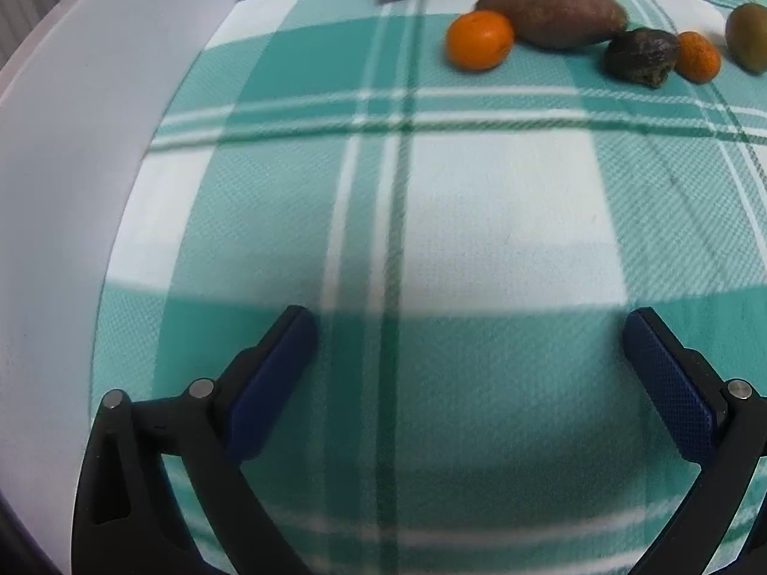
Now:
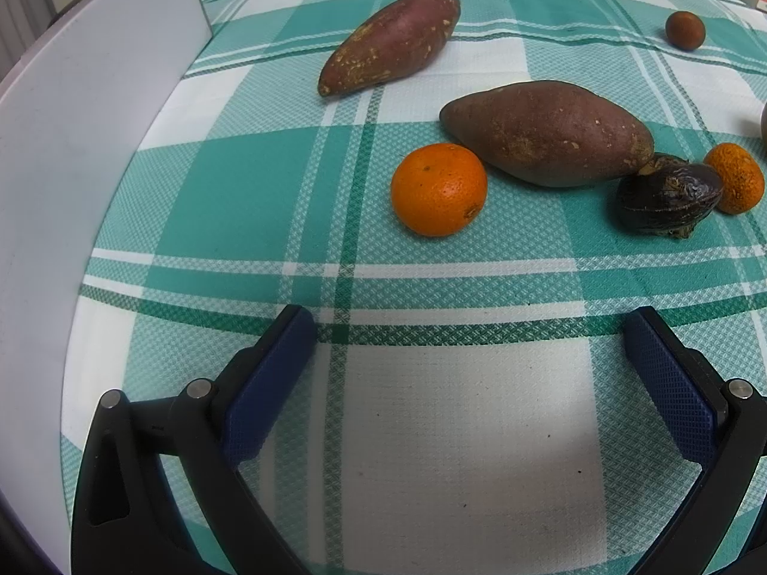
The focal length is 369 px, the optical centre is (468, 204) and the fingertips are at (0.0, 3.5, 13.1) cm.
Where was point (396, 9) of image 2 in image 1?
out of view
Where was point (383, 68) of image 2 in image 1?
out of view
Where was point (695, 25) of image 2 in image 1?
out of view
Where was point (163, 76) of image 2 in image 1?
out of view
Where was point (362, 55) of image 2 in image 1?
out of view
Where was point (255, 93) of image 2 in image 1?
[317, 2]
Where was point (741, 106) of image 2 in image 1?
[711, 24]
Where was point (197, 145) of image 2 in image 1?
[270, 35]
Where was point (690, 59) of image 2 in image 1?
out of view
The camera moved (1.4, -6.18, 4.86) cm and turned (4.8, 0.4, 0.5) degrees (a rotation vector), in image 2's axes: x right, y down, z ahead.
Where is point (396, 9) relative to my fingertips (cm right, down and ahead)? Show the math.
Same point in image 1: out of view, so can't triangulate
Estimated depth ≈ 16.9 cm
Right of the camera ≈ -3.7 cm
Down from the camera ≈ -10.0 cm
From the fingertips = (right, down, depth) - fingertips = (-3.7, -10.0, 16.9) - (0.0, 3.5, 13.1) = (-3.7, -13.5, 3.8) cm
Between the fingers? no
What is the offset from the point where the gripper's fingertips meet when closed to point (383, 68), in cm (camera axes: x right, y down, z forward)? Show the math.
Same point in image 1: out of view, so can't triangulate
Estimated depth ≈ 17.1 cm
Right of the camera ≈ -4.2 cm
Down from the camera ≈ -6.7 cm
From the fingertips = (right, down, depth) - fingertips = (-4.2, -6.7, 17.1) - (0.0, 3.5, 13.1) = (-4.2, -10.2, 4.0) cm
Between the fingers? no
